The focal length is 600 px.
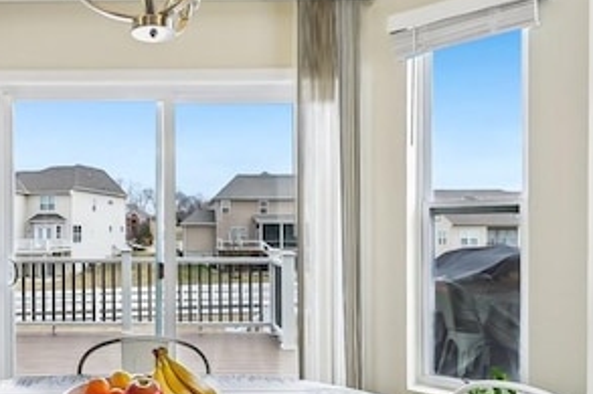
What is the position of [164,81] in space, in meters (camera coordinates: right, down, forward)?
(-0.67, -0.58, 2.97)

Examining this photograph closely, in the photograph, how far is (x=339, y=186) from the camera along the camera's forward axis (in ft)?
9.95

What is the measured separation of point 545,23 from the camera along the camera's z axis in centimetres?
272

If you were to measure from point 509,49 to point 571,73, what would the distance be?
0.33m

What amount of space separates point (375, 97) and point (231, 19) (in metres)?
0.80

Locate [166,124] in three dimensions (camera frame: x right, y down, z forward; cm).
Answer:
(-68, -38, 304)

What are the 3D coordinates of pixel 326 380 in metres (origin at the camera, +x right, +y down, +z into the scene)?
(0.13, 0.89, 2.95)

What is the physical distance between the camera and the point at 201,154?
10.1ft

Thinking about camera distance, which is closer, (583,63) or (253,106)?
(583,63)

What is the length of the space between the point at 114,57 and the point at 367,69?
4.08 ft

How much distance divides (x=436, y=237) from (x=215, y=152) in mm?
1144

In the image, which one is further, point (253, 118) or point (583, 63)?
point (253, 118)

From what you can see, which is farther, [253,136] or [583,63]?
[253,136]

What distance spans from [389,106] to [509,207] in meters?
0.70

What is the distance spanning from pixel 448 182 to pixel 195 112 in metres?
1.27

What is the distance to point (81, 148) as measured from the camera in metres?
2.97

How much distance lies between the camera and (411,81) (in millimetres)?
3052

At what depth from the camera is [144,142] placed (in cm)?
304

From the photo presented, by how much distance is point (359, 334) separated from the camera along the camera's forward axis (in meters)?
3.00

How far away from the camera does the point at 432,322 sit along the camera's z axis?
119 inches

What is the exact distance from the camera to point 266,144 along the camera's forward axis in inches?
124
